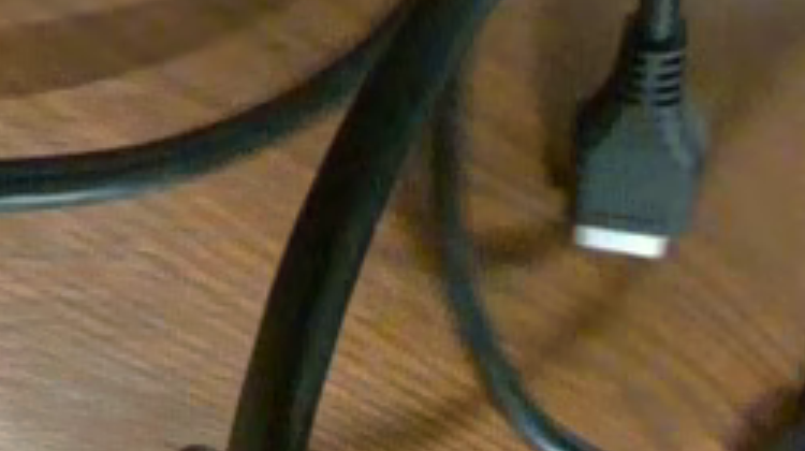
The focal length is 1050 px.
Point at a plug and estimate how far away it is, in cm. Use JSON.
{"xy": [635, 120], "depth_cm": 17.7}
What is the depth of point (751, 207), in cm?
23.0
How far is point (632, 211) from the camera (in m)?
0.187
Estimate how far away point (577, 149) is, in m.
0.184
